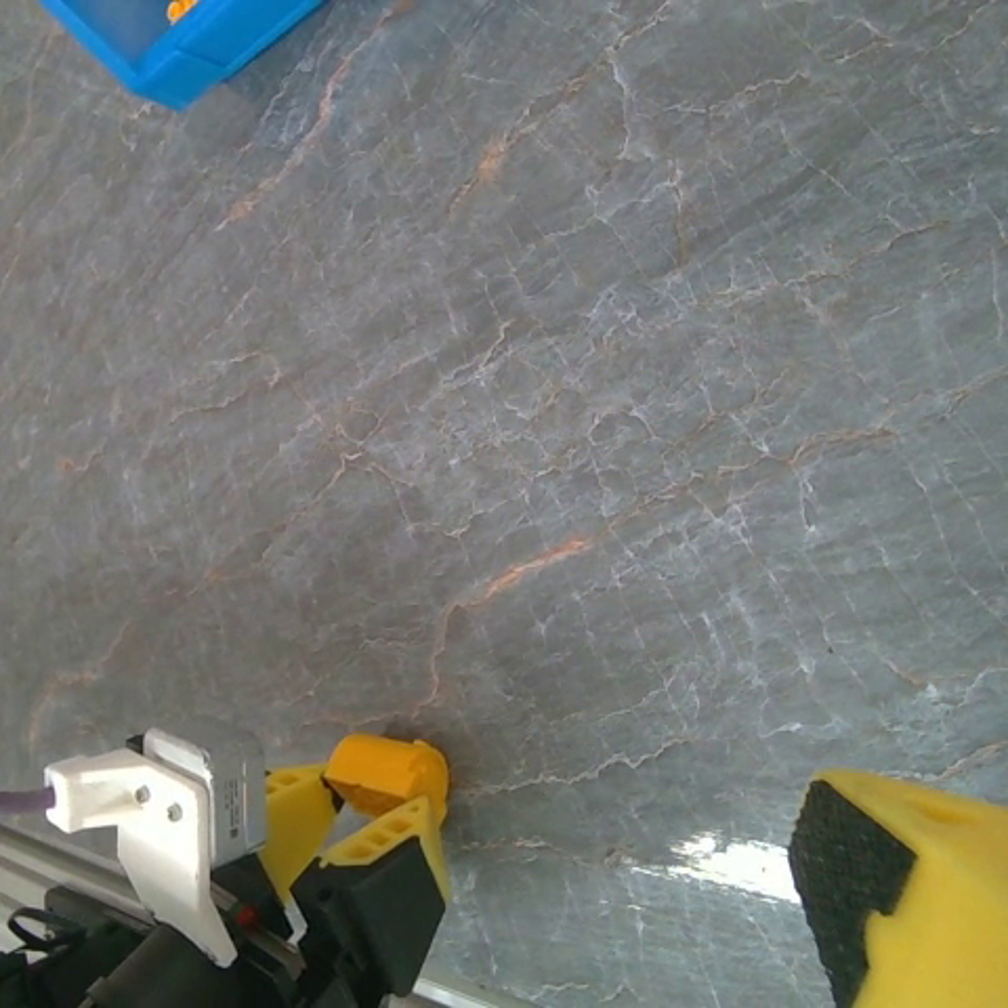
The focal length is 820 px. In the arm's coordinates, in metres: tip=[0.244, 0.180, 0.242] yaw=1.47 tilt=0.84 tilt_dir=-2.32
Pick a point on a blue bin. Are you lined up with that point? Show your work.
Blue bin: at (171, 64)
Where the gripper would land if lowered straight down: (859, 612)
Error right in the image: about -0.292 m
Error up in the image: about 0.259 m
Image right, in the arm's axes = (cos(yaw), sin(yaw)) = (cos(1.47), sin(1.47)) = (0.101, 0.995)
Image up, in the arm's axes = (-sin(yaw), cos(yaw)) = (-0.995, 0.101)
Move = error right * image right + error up * image up = -0.292 * (0.101, 0.995) + 0.259 * (-0.995, 0.101) = (-0.287, -0.264) m
New position = tip + move = (0.244, 0.180) + (-0.287, -0.264) = (-0.043, -0.084) m
Distance to move = sqrt((-0.287)^2 + (-0.264)^2) = 0.390 m
Lined up (within 0.02 m)? 0.390 >= 0.02, so no
